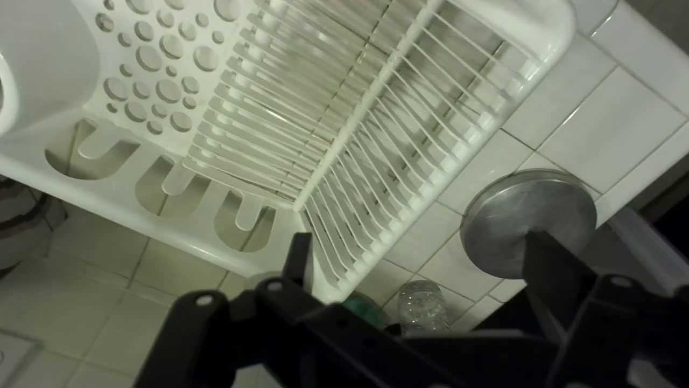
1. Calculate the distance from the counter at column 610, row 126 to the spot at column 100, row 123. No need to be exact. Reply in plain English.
approx 54cm
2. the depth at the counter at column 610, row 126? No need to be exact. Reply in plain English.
It's 42cm away.
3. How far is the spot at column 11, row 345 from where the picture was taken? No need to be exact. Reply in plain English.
It's 46cm away.
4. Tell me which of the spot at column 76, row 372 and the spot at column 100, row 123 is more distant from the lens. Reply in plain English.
I think the spot at column 76, row 372.
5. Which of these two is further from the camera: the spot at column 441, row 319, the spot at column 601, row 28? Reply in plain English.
The spot at column 441, row 319 is deeper.
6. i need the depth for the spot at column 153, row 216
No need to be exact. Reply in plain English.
It's roughly 37cm from the lens.
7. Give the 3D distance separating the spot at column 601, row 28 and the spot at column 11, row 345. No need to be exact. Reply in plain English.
Roughly 71cm.
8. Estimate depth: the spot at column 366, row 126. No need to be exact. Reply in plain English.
Around 40cm.
